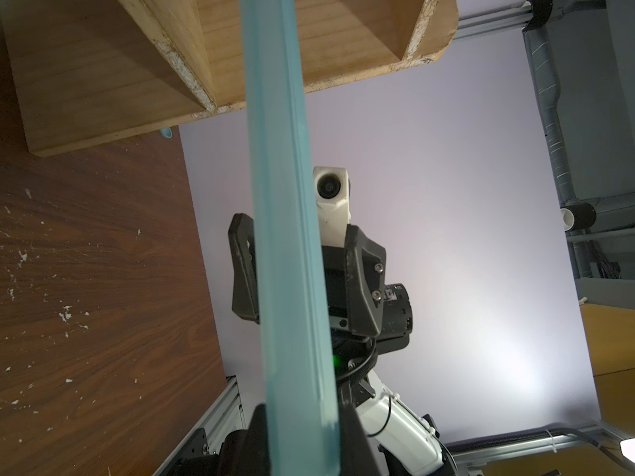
Need the closer of point (140, 329) and point (430, 374) to the camera. Point (140, 329) is in front.
Need the closer of point (627, 329) and point (454, 343) to the camera. Point (454, 343) is in front.
Need the closer of point (178, 443) and point (440, 202) to the camera. Point (178, 443) is in front.
how far is it point (440, 202) to point (454, 343)
Round it. Close to 0.35 m.
Along the viewing direction, how far away is point (562, 317)? Round it. It's 0.69 m away.
